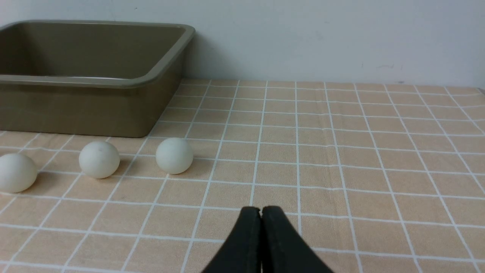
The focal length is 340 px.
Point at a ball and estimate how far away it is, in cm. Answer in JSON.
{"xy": [174, 154], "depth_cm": 36.3}
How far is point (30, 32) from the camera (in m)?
0.561
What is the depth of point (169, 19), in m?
0.554
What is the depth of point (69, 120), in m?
0.427
